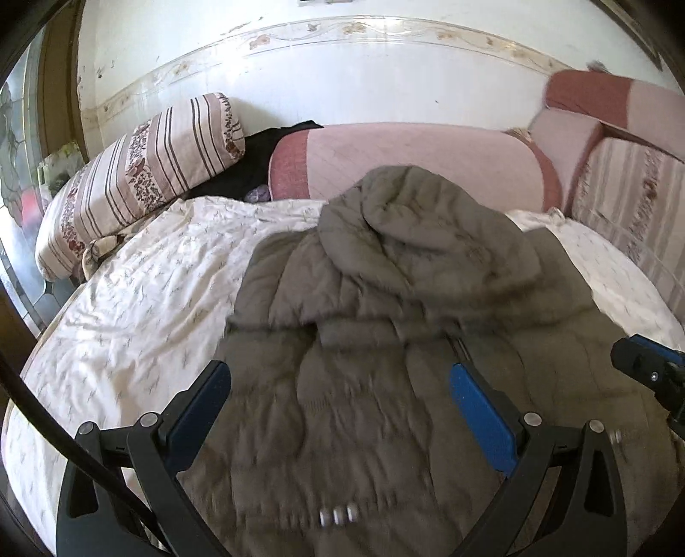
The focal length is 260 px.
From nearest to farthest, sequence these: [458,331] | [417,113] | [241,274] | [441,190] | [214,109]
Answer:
[458,331] < [441,190] < [241,274] < [214,109] < [417,113]

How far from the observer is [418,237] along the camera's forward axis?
0.886 feet

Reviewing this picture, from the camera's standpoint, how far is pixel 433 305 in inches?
9.45

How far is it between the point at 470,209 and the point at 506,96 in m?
0.769

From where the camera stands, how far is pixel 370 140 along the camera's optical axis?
0.546 meters

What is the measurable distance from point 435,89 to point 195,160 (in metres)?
0.748

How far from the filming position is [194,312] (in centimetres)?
33.0

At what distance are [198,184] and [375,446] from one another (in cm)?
67.8

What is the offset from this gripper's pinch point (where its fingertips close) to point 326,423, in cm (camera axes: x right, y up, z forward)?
(-1.1, -7.1, 5.5)

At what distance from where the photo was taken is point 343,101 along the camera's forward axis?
0.681m

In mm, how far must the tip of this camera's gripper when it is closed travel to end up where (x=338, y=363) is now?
104

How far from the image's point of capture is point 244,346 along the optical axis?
0.247 meters

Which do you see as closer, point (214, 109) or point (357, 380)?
point (357, 380)

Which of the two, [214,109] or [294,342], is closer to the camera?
[294,342]

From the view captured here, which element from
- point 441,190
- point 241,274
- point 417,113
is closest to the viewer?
point 441,190

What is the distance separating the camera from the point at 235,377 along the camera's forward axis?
0.214 meters

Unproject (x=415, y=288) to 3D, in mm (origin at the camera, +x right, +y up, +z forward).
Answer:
(69, -2, 240)

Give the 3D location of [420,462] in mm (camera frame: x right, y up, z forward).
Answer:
(56, -125, 151)

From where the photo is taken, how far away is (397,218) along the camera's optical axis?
0.939 feet

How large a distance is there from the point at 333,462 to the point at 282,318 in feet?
0.477

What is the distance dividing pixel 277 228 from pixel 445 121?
0.667m

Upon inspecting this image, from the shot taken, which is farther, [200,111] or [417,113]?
[417,113]

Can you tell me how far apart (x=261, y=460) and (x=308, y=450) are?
0.036 m

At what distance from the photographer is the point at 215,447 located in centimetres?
15.8

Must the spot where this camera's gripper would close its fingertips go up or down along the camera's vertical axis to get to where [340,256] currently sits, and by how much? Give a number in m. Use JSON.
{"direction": "up", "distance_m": 0.066}

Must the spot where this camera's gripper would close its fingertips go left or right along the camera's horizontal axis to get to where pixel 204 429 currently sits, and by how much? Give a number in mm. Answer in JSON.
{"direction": "left", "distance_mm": 49}

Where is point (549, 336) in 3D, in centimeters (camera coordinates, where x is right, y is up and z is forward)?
(23.6, -5.6, 22.5)
